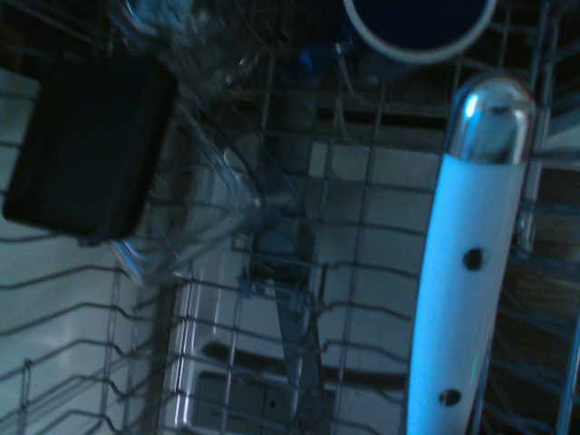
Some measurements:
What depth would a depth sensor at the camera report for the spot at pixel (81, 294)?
48.6 cm

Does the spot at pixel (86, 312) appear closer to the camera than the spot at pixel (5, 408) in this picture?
no

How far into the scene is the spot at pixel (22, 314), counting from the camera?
42.3 cm

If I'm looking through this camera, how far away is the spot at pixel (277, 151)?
40.6 cm

